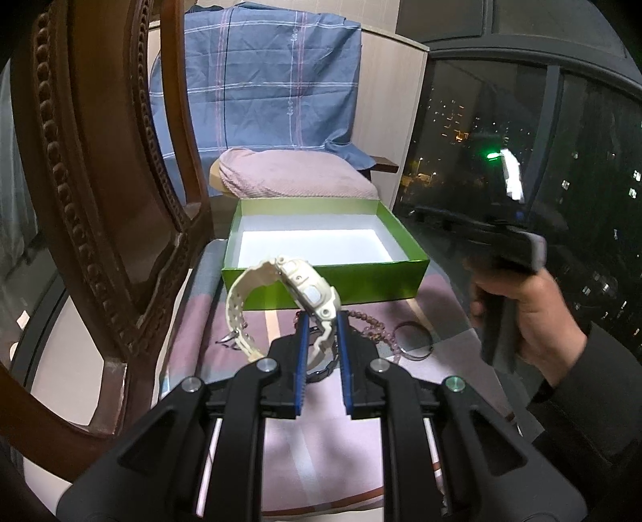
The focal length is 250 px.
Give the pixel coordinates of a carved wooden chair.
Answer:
(100,200)

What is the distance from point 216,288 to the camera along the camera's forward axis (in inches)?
12.23

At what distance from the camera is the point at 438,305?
349 millimetres

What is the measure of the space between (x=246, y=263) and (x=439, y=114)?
115.9cm

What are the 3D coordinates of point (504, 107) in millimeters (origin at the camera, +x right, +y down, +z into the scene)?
(698, -561, 611)

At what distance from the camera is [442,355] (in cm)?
27.5

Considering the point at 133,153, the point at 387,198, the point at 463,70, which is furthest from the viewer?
the point at 387,198

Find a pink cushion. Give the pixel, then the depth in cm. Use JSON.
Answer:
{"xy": [293, 176], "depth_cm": 53.1}

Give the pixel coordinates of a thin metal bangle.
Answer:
[413, 341]

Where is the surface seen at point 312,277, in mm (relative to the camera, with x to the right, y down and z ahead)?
(-4, 11, 123)

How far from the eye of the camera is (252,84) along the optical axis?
0.826 meters

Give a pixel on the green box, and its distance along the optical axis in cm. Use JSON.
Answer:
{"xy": [361, 286], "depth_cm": 32.2}

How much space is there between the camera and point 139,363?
142 mm

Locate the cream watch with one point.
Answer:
(289, 293)

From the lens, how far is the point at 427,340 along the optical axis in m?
0.296

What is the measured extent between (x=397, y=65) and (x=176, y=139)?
45.44 inches

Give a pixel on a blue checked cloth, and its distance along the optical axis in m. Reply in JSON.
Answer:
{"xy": [260, 80], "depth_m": 0.824}

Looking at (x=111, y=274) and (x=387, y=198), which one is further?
(x=387, y=198)

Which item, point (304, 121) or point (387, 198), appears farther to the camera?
point (387, 198)

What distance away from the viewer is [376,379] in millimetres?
69

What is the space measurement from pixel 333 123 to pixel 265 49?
46.9cm

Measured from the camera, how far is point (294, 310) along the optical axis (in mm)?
324
